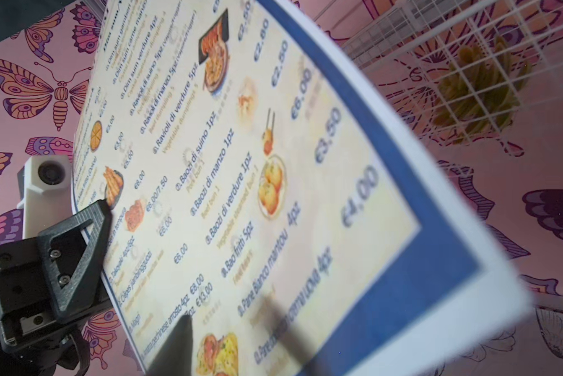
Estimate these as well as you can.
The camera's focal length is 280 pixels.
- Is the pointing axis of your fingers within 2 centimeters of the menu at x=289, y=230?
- no
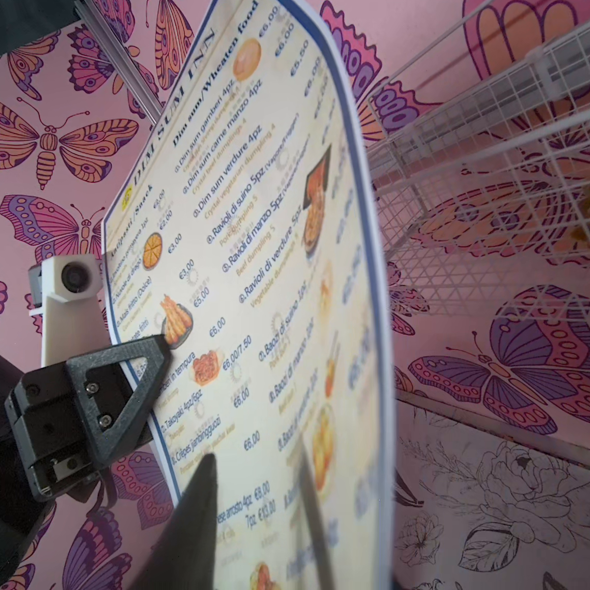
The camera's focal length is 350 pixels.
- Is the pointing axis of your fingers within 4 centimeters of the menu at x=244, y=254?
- yes
